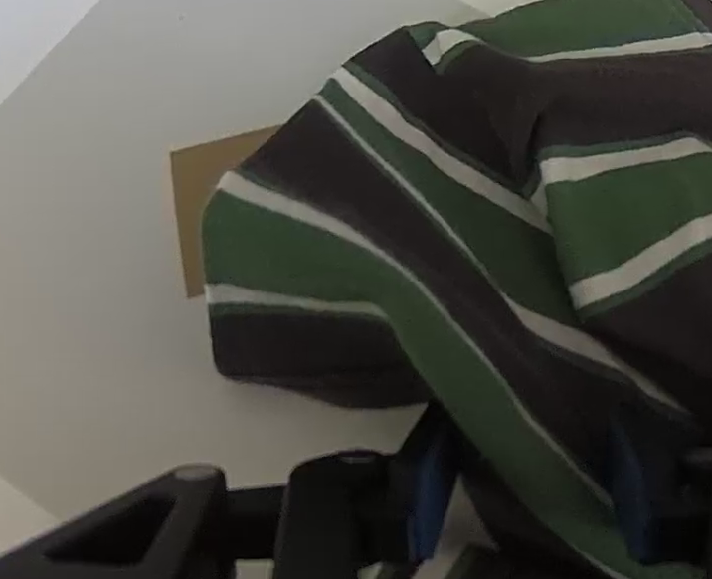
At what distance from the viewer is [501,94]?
0.606 feet

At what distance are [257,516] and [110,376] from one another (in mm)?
86

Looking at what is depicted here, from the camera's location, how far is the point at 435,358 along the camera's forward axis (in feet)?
0.46

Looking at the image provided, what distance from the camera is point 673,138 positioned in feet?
0.59

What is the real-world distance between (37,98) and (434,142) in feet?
0.39

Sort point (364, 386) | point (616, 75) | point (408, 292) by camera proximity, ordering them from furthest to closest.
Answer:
point (616, 75) > point (364, 386) > point (408, 292)

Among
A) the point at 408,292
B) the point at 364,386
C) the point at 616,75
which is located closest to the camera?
the point at 408,292

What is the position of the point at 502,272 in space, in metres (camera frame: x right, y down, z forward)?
(0.033, -0.004, 0.167)

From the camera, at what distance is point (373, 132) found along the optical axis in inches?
6.75

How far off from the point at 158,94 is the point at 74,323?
0.231 feet

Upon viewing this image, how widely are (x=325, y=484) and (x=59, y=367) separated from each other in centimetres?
10.4

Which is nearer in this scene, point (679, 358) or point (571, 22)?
point (679, 358)

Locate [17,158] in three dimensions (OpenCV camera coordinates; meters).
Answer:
(-0.098, -0.035, 0.193)

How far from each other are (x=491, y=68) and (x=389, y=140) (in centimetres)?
3.9

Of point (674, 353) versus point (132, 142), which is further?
point (132, 142)

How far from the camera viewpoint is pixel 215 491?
0.10m

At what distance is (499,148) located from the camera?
0.600ft

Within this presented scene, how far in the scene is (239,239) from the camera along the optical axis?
150 millimetres

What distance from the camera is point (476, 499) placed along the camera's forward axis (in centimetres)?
14.7

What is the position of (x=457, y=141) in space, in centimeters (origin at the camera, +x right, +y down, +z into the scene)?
(2.5, -3.7, 18.2)

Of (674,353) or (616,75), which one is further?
(616,75)

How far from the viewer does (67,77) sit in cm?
20.5

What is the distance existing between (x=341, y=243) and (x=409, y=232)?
0.01 m
